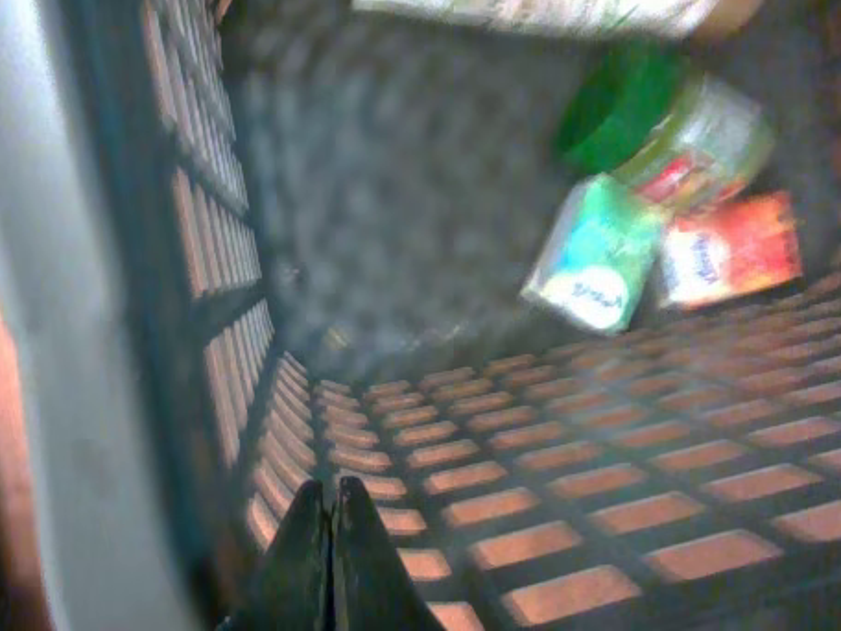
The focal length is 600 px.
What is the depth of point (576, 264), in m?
0.332
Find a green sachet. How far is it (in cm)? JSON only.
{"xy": [594, 253], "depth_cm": 32.9}
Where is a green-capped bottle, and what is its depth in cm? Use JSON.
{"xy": [631, 109], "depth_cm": 30.3}
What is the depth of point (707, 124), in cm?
29.6
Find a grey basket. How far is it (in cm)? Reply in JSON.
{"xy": [23, 244], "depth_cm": 8.1}
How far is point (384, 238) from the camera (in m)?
0.340
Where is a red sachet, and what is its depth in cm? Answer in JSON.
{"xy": [722, 246], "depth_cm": 34.0}
